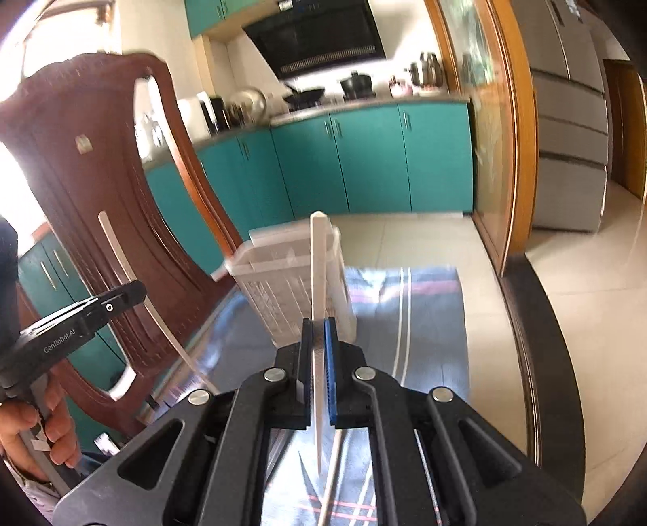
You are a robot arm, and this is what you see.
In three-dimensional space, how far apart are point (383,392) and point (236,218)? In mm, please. 1326 mm
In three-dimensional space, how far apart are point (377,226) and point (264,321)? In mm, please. 1350 mm
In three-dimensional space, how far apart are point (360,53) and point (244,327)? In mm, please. 1954 mm
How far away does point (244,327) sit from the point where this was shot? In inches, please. 17 in
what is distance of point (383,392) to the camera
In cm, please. 7 cm
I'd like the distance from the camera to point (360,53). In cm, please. 134 cm
